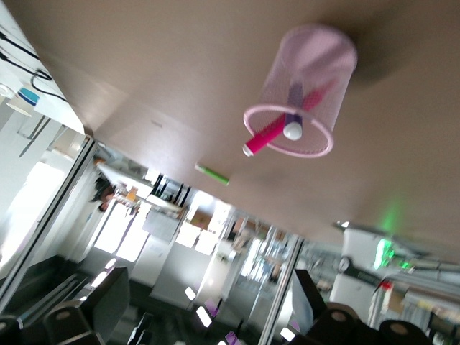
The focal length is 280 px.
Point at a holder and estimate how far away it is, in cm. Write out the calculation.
Location: (316, 68)
Edge pixels: (281, 152), (319, 25)
Size in pixels = sqrt((319 - 281)^2 + (152 - 25)^2) = 133 px
Real size ≈ 13.0 cm
Distance from the camera = focal length * real size / size in pixels = 280 * 13.0 / 133 = 27.4 cm
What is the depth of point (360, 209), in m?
0.688
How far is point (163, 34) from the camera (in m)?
0.361
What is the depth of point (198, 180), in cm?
117.6
